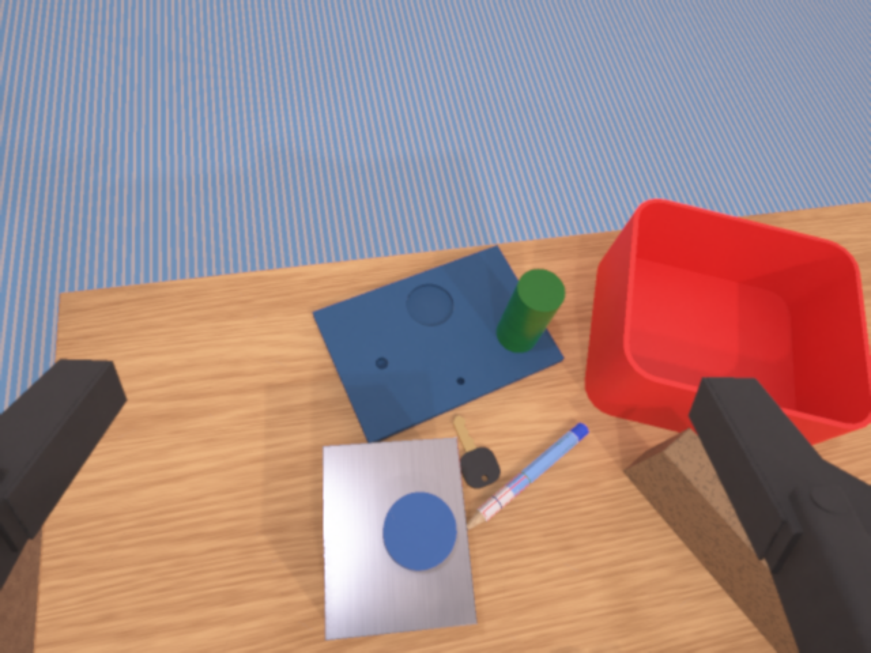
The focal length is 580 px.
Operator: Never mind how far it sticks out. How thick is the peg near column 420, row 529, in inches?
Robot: 1.3
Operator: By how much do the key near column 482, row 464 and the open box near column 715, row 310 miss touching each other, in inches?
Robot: 3.1
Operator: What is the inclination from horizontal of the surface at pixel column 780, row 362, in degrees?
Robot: 0
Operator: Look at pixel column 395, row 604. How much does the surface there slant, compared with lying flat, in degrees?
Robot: 0
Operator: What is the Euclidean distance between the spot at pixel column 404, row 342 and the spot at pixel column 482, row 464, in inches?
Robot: 3.7
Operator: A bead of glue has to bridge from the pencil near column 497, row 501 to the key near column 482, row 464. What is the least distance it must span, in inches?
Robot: 0.2
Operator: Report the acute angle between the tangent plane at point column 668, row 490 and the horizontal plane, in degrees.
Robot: 90
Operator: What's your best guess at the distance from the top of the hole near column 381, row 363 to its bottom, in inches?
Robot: 0.2
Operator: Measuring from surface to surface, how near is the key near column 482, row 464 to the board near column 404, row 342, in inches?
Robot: 0.2
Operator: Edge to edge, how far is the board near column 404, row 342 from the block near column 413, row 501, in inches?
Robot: 0.6
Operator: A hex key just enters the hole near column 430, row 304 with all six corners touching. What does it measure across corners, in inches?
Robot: 1.3
